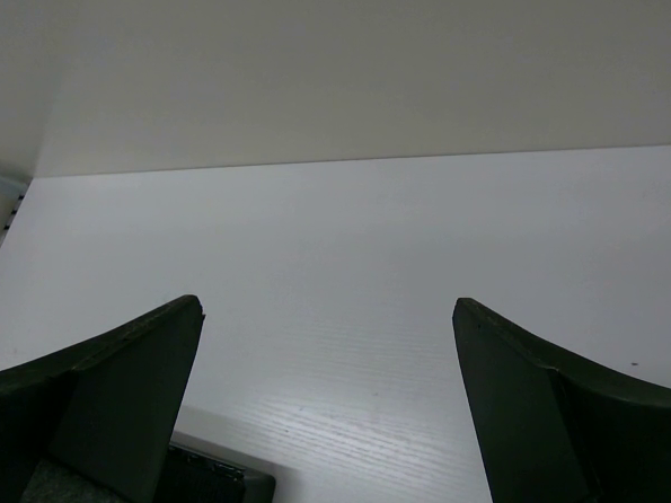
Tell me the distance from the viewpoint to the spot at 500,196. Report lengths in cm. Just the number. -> 40.5
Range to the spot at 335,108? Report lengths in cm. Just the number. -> 40.7
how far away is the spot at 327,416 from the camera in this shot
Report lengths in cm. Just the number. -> 39.6
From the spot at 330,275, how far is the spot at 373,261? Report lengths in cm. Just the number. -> 4.7
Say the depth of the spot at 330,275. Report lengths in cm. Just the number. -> 44.7
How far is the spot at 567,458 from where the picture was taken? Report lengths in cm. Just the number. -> 7.4
